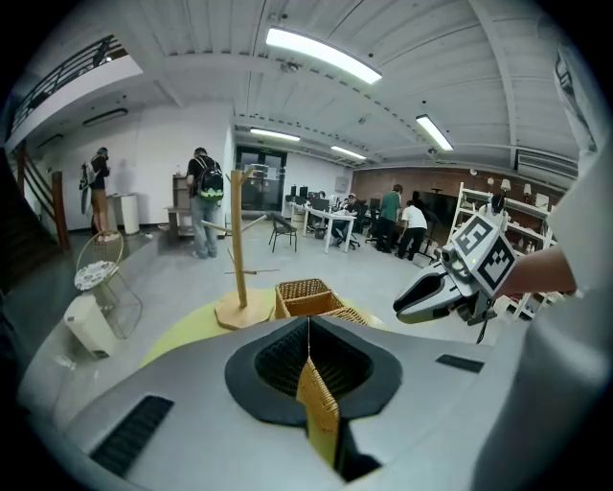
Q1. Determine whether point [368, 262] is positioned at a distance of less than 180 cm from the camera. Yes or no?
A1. no

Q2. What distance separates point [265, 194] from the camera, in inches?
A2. Around 199.1 in.

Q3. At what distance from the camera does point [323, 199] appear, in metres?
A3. I'd estimate 2.787 m.

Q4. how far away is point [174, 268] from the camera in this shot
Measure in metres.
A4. 1.545 m or so.

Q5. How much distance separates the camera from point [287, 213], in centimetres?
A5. About 544.5 cm from the camera.

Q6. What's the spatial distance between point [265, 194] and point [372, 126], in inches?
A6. 156.4 in or so.

